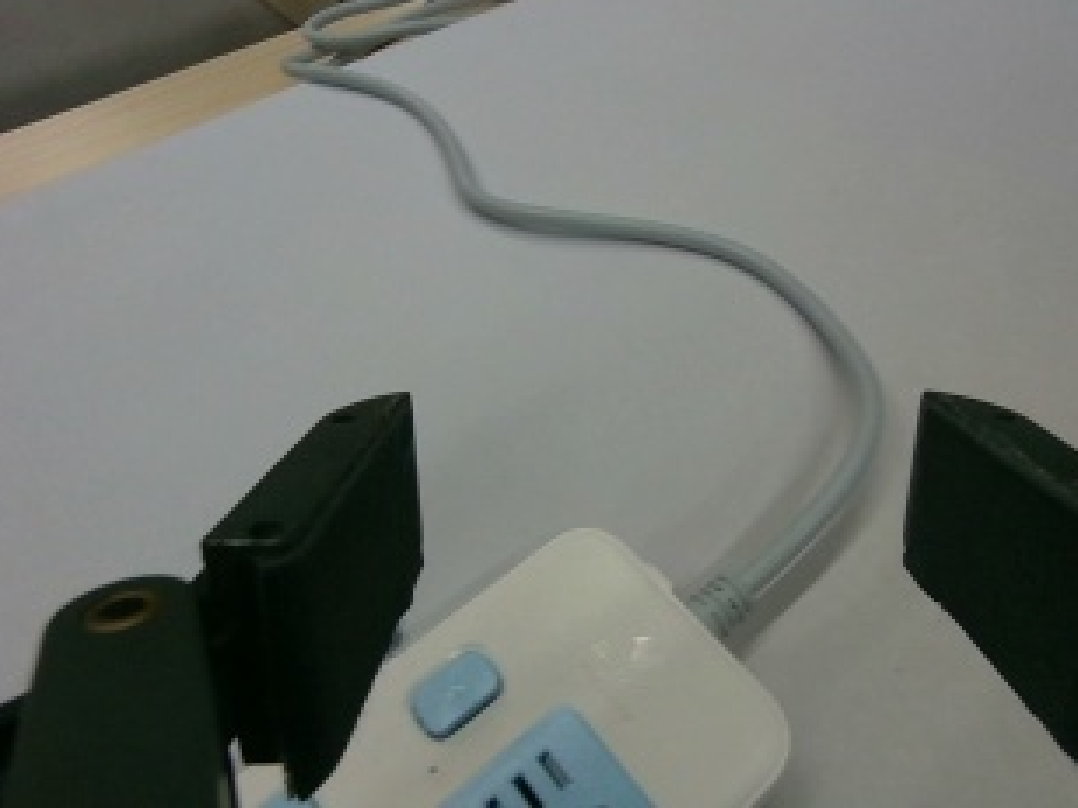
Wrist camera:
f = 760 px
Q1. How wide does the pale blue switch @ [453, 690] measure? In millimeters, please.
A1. Around 12 mm across.

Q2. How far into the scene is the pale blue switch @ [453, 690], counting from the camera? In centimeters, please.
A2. Maybe 15.8 cm.

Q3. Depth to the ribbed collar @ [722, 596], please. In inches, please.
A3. I'd say 7.2 in.

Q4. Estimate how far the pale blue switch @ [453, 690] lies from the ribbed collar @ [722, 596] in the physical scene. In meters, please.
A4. About 0.066 m.

